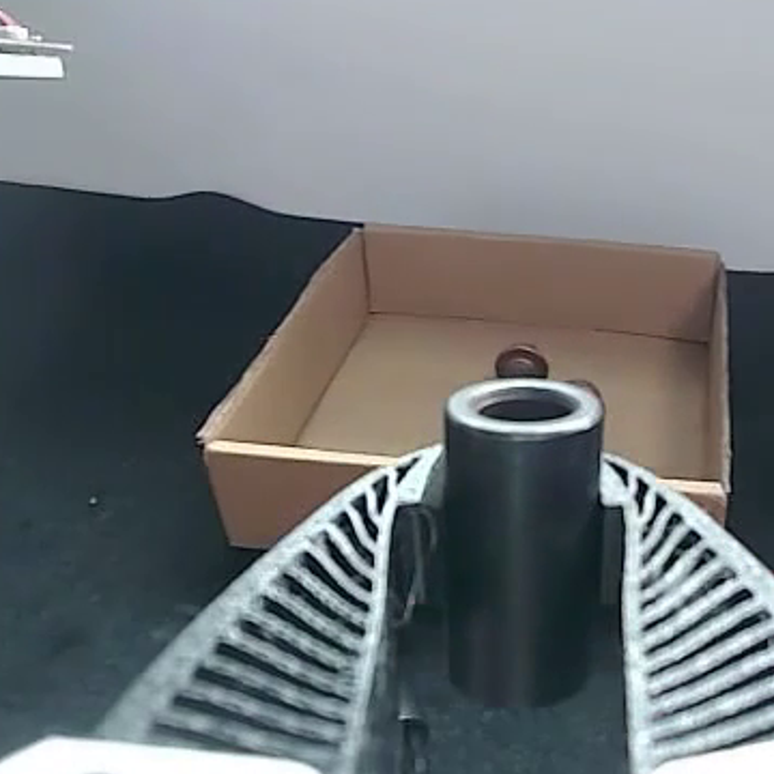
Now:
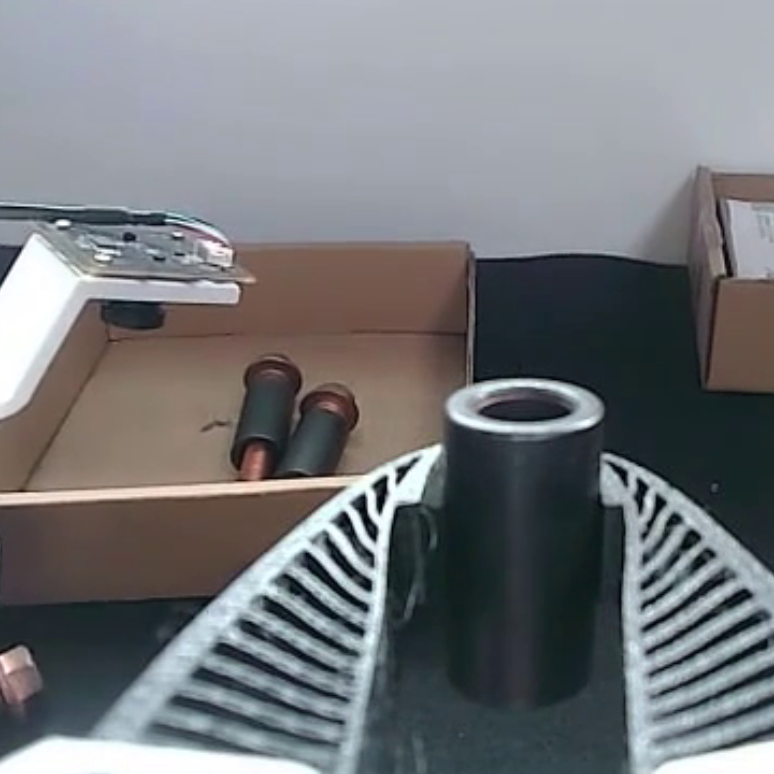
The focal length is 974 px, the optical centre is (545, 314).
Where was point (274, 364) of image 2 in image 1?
[524, 353]
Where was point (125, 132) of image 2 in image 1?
[398, 119]
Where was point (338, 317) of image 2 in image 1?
[582, 314]
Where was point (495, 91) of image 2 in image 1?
[757, 104]
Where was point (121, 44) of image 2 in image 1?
[406, 37]
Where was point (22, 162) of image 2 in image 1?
[304, 140]
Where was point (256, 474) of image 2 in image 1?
hidden
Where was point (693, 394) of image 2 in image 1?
out of view
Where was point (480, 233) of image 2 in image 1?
[722, 244]
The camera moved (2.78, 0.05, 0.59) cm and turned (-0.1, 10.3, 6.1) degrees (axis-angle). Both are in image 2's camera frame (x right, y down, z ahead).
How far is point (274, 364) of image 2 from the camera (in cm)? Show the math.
In image 1: (524, 353)
Lens distortion: small
With the camera's turn undone = (524, 353) rotated by (0.1, -10.3, -6.1) degrees = (351, 364)
Shift in x = 351 - 274 = 77 px
Pixels from centre = 351 - 545 = -194 px
Depth = (focal length × move right - pixels from centre × move ahead) / shift = (974 × 2.78 - (-194) × 0.59) / 77 = (2707.72 - (-114.46)) / 77 = 2822.18 / 77 = 36.7 cm
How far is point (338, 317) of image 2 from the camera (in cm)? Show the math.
In image 1: (582, 314)
Lens distortion: small
With the camera's turn undone = (582, 314) rotated by (0.1, -10.3, -6.1) degrees = (406, 318)
Shift in x = 406 - 338 = 68 px
Pixels from centre = 406 - 545 = -139 px
Depth = (focal length × move right - pixels from centre × move ahead) / shift = (974 × 2.78 - (-139) × 0.59) / 68 = (2707.72 - (-82.01)) / 68 = 2789.73 / 68 = 41.0 cm
